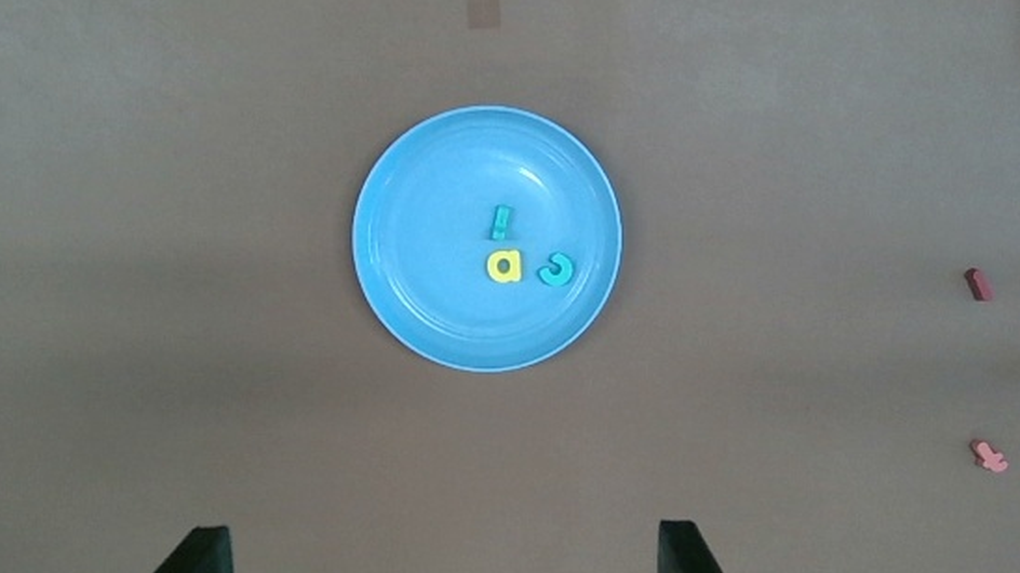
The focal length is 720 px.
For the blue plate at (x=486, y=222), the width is 20 cm.
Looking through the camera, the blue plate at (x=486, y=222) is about 55 cm away.
